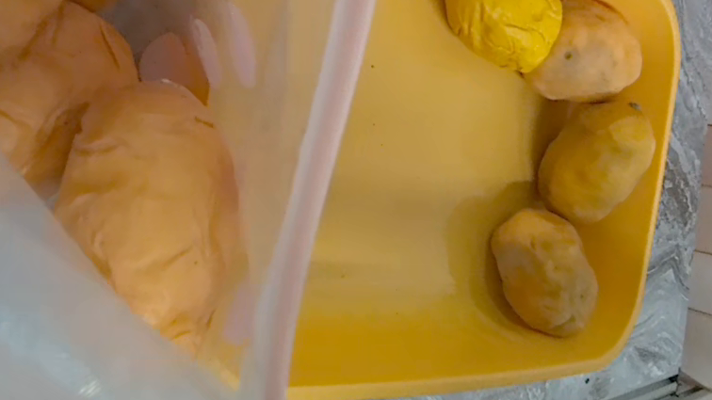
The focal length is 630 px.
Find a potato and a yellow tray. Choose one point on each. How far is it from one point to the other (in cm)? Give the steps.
Potato: pixel (550, 280), depth ~ 40.8 cm
Yellow tray: pixel (405, 328), depth ~ 37.9 cm
Gap across the image ~ 9.8 cm
Depth gap = 40.8 - 37.9 = 2.9 cm
Straight-line distance = sqrt(gap across the image**2 + depth gap**2) = sqrt(9.8**2 + 2.9**2) = 10.2 cm
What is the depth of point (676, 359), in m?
0.646
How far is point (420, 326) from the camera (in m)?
0.386
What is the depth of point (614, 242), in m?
0.441
